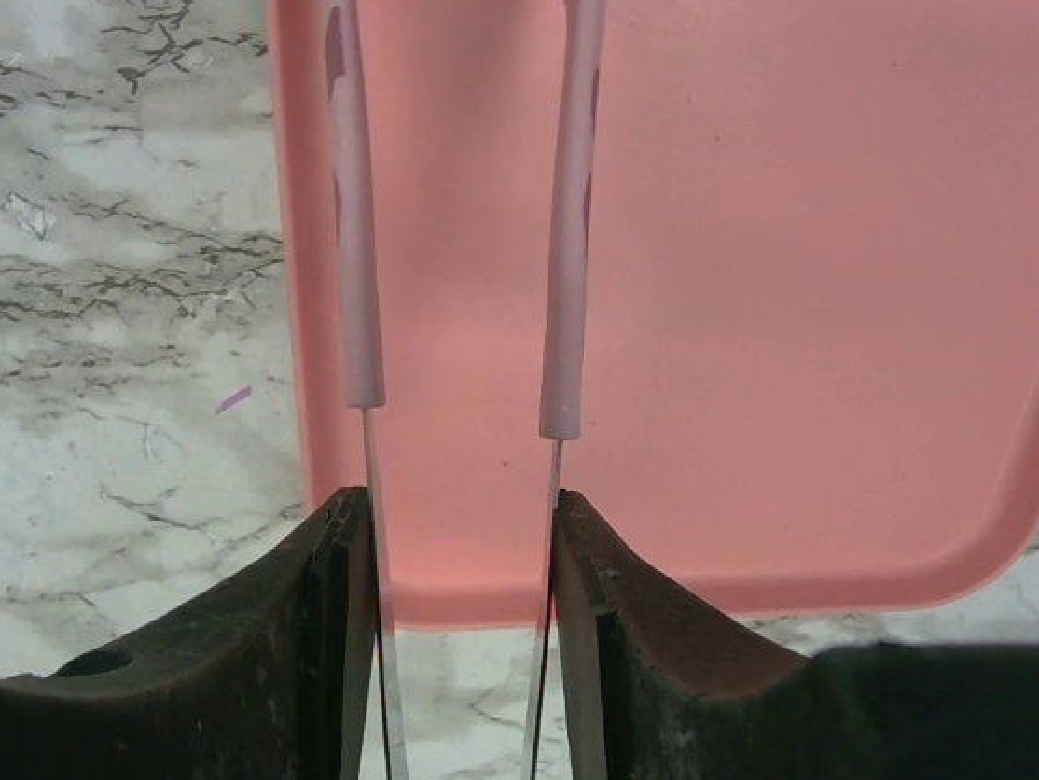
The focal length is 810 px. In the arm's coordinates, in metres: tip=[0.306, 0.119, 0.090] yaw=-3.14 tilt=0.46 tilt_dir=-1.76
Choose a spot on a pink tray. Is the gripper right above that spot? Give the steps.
Pink tray: pixel (898, 122)
Spot straight below the gripper: (449, 360)
Gap right in the picture ≈ 0.113 m
Gap up in the picture ≈ 0.059 m
Picture right, in the arm's axes = (cos(yaw), sin(yaw)) = (cos(-3.14), sin(-3.14)) = (-1.000, -0.002)
Picture up, in the arm's axes = (-sin(yaw), cos(yaw)) = (0.002, -1.000)
Move = gap right × picture right + gap up × picture up = 0.113 × (-1.000, -0.002) + 0.059 × (0.002, -1.000) = (-0.113, -0.059) m
Target = tip + move = (0.306, 0.119) + (-0.113, -0.059) = (0.193, 0.060) m
Length of the move = √((-0.113)² + (-0.059)²) = 0.127 m
Lined up (within 0.02 m)? 0.127 ≥ 0.02, so no
